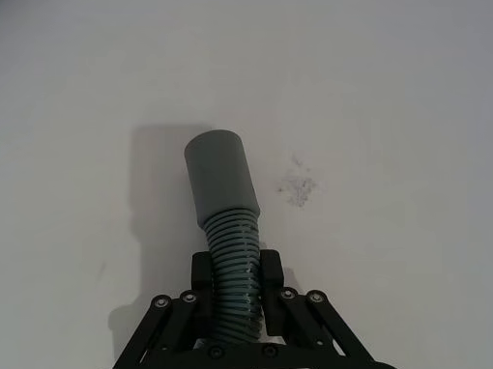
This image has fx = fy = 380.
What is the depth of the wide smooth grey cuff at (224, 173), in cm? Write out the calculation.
True span: about 2.8 cm
Opposite edges: (190, 182), (248, 168)
Span in the image = sqrt((248 - 190)^2 + (182 - 168)^2) = 60 px
Distance from the camera = focal length * true span / span in the image = 380 * 2.8 / 60 = 17.7 cm
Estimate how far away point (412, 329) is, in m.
0.179
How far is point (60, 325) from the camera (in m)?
0.174
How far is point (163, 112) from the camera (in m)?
0.209
